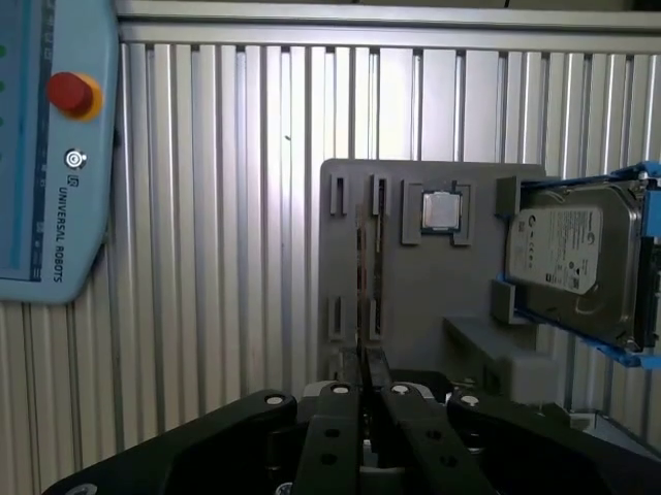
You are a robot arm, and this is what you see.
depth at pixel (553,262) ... 30 centimetres
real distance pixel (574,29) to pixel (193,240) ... 40 centimetres
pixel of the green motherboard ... no green motherboard in view
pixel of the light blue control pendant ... (51,155)
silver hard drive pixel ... (572,257)
